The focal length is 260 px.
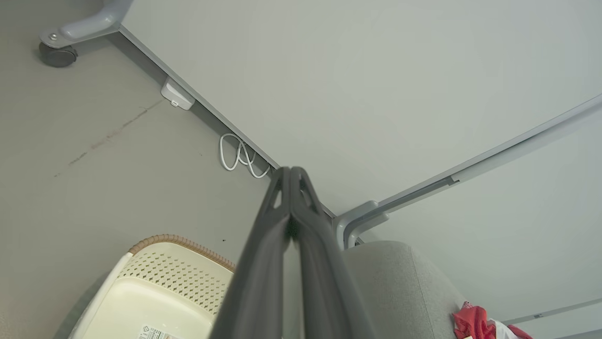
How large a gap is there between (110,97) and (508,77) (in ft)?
3.198

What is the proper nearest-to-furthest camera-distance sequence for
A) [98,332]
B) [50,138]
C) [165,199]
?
[98,332], [50,138], [165,199]

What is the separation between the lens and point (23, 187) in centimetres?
38.8

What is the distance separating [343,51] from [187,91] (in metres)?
0.451

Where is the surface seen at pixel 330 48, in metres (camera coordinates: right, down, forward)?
(0.073, -0.297, 0.612)

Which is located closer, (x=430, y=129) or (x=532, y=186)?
(x=430, y=129)

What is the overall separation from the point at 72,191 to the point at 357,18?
2.218ft

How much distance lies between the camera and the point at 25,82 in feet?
1.485

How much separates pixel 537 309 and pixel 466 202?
90.8cm

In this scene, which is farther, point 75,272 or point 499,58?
point 499,58

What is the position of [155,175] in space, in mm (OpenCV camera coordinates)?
(-335, 13, 581)

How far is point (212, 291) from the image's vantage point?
0.475m

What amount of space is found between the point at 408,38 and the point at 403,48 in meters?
0.024

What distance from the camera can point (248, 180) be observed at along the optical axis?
0.820 m

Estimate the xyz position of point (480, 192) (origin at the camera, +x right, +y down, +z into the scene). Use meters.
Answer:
(0.594, 0.076, 0.847)

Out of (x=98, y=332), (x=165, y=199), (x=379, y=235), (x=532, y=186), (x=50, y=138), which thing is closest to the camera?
(x=98, y=332)

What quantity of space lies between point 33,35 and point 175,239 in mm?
575

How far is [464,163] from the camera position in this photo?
78.7cm

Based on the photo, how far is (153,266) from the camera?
422 mm

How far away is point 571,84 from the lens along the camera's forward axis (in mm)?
609

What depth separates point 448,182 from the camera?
2.756 ft

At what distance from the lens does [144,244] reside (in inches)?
13.58

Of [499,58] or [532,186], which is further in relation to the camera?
[532,186]
